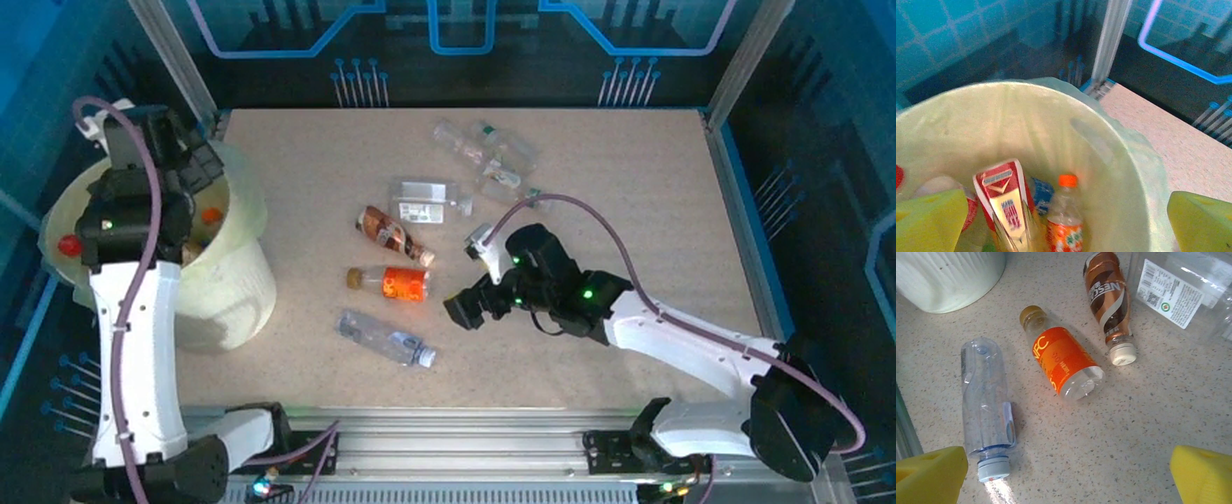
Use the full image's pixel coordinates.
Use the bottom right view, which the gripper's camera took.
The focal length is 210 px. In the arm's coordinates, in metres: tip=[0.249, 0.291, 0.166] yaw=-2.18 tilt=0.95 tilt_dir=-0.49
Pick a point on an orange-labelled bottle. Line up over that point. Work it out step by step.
Orange-labelled bottle: pixel (1061, 360)
Going straight down, the gripper lands at: (1091, 474)
Gap right in the image ≈ -0.020 m
Gap up in the image ≈ 0.113 m
Image right, in the arm's axes = (cos(yaw), sin(yaw)) = (cos(-2.18), sin(-2.18)) = (-0.572, -0.820)
Image up, in the arm's axes = (-sin(yaw), cos(yaw)) = (0.820, -0.572)
Move = gap right × image right + gap up × image up = -0.020 × (-0.572, -0.820) + 0.113 × (0.820, -0.572) = (0.104, -0.048) m
Target = tip + move = (0.249, 0.291) + (0.104, -0.048) = (0.353, 0.243) m
Length of the move = √(0.104² + (-0.048)²) = 0.115 m
Already lined up (within 0.02 m)? 0.115 ≥ 0.02, so no
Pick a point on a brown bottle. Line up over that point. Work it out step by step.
Brown bottle: pixel (1108, 299)
Going straight down, the gripper lands at: (1091, 474)
Gap right in the image ≈ 0.040 m
Gap up in the image ≈ 0.202 m
Image right, in the arm's axes = (cos(yaw), sin(yaw)) = (cos(-2.18), sin(-2.18)) = (-0.572, -0.820)
Image up, in the arm's axes = (-sin(yaw), cos(yaw)) = (0.820, -0.572)
Move = gap right × image right + gap up × image up = 0.040 × (-0.572, -0.820) + 0.202 × (0.820, -0.572) = (0.143, -0.148) m
Target = tip + move = (0.249, 0.291) + (0.143, -0.148) = (0.392, 0.143) m
Length of the move = √(0.143² + (-0.148)²) = 0.206 m
Already lined up (within 0.02 m)? 0.206 ≥ 0.02, so no
